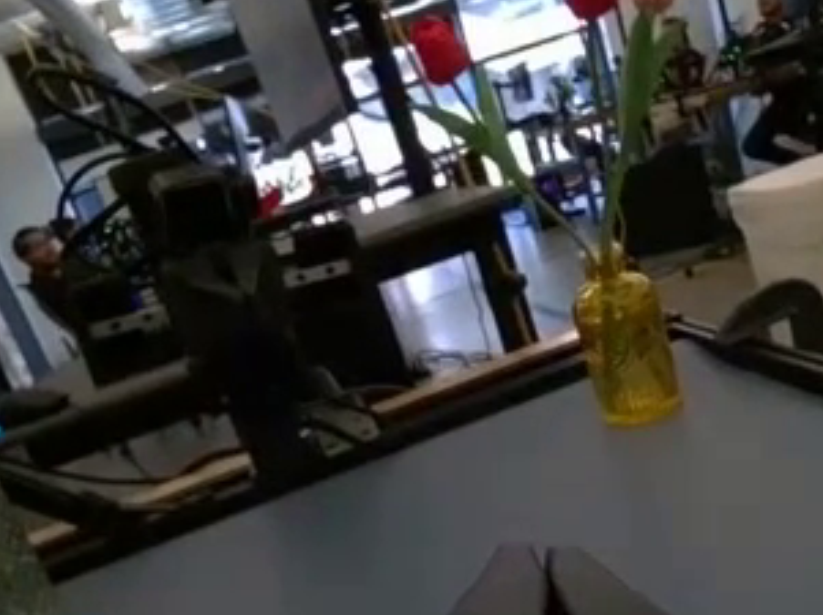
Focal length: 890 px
[request] What distance separates the red tulip seen at <438, 45> from the vase seen at <622, 321> (metres)? Digits only.
[reply] 0.229
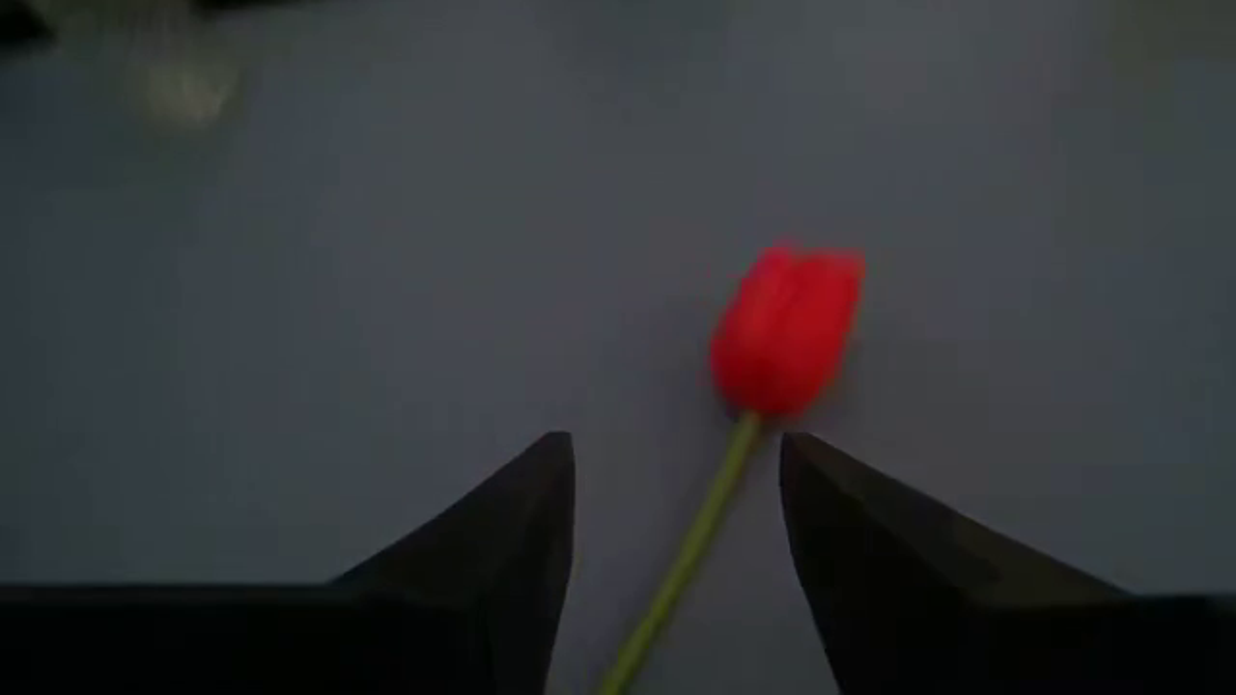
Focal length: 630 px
[request] What distance separates the red tulip seen at <779, 340> from the stem seen at <702, 531> (metres)? Digits only.
[reply] 0.049
